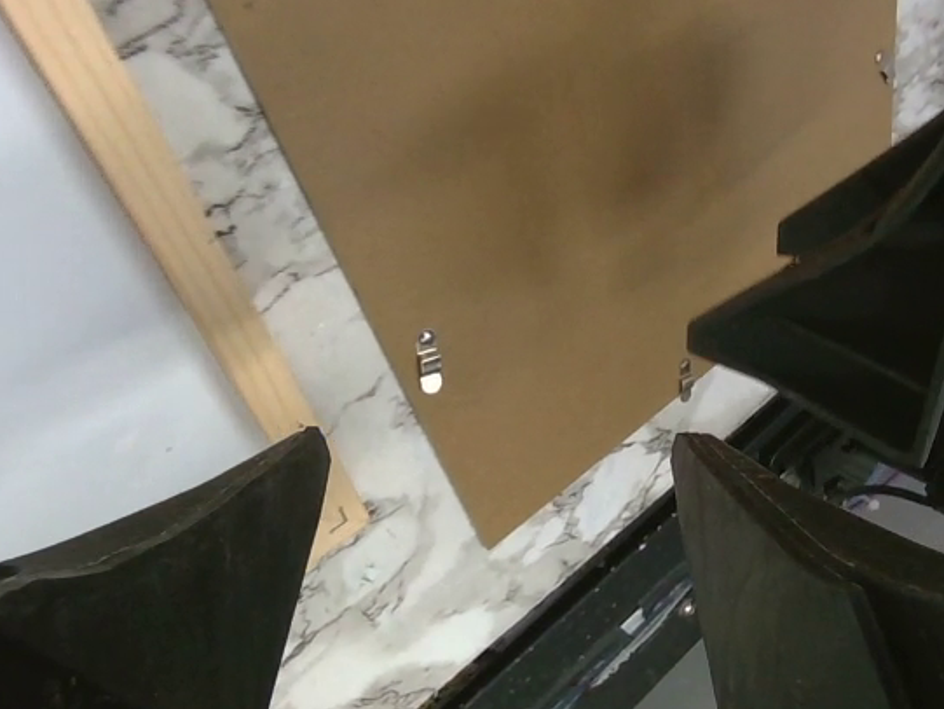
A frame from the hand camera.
Q1. How far forward is the backing board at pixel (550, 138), measured from the fingertips along where the gripper points in centimetres?
A1. 13.5

Q2. Which direction and how far sideways to align the fingertips with the backing board in centimetres? Use signs: + is right.
A2. 1.3

Q3. The small metal clip at pixel (430, 364): nearer than 13 centimeters to the end effector's fingertips? Write 1 for yes and 0 for no.
A3. 1

